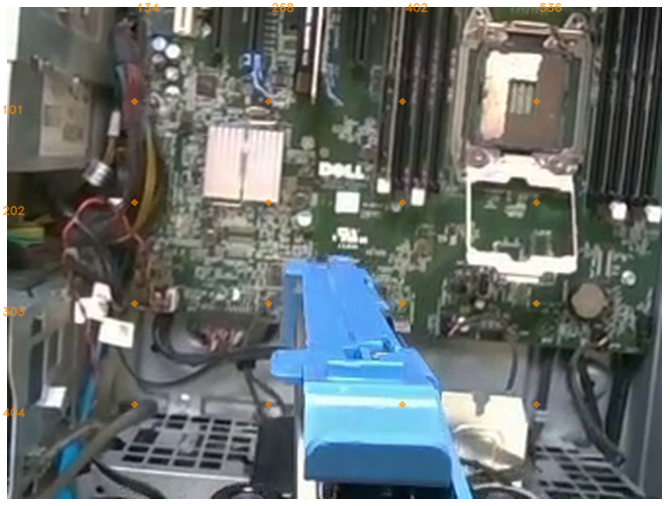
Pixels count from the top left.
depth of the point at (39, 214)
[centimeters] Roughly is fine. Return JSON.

{"estimate_cm": 41}

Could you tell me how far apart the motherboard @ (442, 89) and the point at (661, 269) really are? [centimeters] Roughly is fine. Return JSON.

{"estimate_cm": 17}

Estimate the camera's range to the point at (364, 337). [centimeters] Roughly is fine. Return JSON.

{"estimate_cm": 15}

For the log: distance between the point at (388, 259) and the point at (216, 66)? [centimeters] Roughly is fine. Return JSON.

{"estimate_cm": 15}

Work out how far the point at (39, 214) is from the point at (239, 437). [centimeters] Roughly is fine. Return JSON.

{"estimate_cm": 17}

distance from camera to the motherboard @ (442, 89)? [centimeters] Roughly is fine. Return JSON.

{"estimate_cm": 45}

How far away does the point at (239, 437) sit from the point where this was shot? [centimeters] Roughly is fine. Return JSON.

{"estimate_cm": 45}

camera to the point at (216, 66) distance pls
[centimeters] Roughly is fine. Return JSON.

{"estimate_cm": 44}

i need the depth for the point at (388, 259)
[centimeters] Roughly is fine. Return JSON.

{"estimate_cm": 46}

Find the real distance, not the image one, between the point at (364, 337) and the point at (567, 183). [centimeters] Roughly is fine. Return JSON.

{"estimate_cm": 33}

